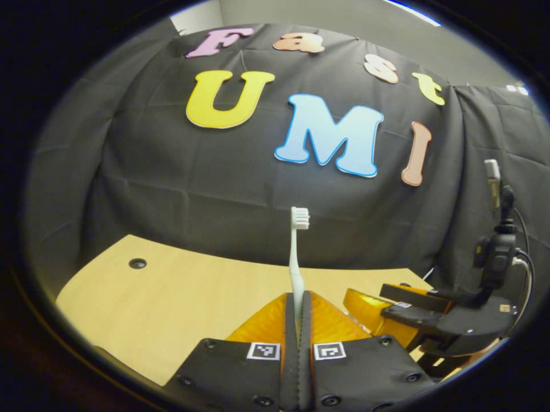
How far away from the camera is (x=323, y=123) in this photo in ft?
2.127

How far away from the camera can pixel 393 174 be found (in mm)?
686

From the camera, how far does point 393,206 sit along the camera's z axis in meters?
0.714

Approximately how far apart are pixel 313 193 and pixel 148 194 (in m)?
0.730

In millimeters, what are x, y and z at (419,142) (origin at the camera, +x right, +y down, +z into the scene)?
(698, -375, 644)

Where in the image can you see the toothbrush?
[297,281]

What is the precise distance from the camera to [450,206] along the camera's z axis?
71.3 cm

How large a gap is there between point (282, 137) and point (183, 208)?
0.518 meters

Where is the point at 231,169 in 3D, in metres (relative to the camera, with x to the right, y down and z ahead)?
(-0.172, -0.159, 0.684)

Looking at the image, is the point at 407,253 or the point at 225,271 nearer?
the point at 225,271

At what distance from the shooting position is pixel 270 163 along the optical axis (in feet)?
2.236

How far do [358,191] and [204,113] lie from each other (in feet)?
2.457

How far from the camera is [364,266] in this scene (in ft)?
2.547

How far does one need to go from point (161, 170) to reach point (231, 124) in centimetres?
36.7

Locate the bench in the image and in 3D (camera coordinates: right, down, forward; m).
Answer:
(171, 303), at (-0.255, 0.254, 0.324)

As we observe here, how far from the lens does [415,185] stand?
0.689 metres

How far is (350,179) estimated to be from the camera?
2.277ft
